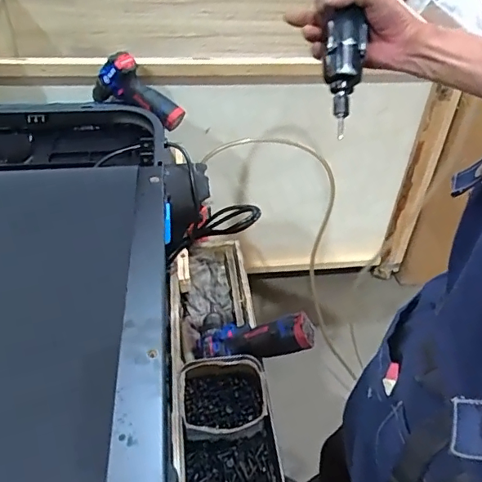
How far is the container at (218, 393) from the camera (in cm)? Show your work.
Edge pixels: (179, 398), (267, 398)
Physical size parallel to the image plane ≈ 13.1 cm
Size in the image = 267 - 179 = 88 px
Focal length ≈ 500 px
Depth = focal length × physical size / size in the image = 500 × 13.1 / 88 = 74.4 cm
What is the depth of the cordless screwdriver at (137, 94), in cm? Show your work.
Edge pixels: (97, 77), (185, 112)
Physical size parallel to the image plane ≈ 20.7 cm
Size in the image = √((185 - 97)² + (112 - 77)²) = 95 px
Depth = focal length × physical size / size in the image = 500 × 20.7 / 95 = 108.9 cm
